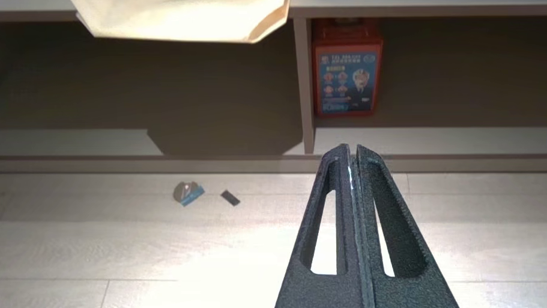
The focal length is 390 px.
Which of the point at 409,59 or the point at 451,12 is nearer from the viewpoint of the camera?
the point at 451,12

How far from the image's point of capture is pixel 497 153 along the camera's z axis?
0.780 metres

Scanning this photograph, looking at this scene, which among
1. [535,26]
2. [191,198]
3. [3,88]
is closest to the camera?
[191,198]

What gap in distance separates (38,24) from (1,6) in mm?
631

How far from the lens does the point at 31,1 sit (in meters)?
0.622

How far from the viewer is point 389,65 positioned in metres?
0.953

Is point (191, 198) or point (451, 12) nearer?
point (451, 12)

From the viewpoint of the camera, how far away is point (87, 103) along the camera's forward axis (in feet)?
3.251

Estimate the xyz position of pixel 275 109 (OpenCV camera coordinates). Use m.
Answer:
(0.009, -0.101, 0.911)

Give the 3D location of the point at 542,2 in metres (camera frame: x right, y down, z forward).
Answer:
(0.376, -0.213, 0.514)

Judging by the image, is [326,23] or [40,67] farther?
[40,67]

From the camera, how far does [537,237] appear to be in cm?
73.6

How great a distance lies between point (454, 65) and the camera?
0.929 metres

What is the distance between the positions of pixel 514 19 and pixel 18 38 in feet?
4.352

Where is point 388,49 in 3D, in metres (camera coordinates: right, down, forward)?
(0.297, -0.269, 0.986)

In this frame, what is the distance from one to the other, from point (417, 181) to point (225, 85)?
50.6 cm

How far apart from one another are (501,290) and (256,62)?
74.7cm

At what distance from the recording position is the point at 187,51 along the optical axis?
3.440 feet

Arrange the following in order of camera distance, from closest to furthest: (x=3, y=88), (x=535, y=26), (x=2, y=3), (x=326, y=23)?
(x=2, y=3) < (x=326, y=23) < (x=535, y=26) < (x=3, y=88)

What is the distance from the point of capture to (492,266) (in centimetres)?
71.7

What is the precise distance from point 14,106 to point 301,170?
708 millimetres

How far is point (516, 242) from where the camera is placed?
73.9 cm

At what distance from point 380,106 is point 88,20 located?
0.596m
